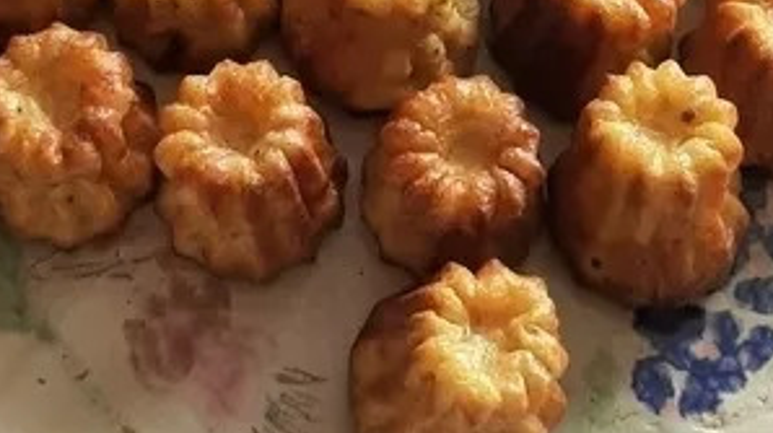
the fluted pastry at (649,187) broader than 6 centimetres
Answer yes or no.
No.
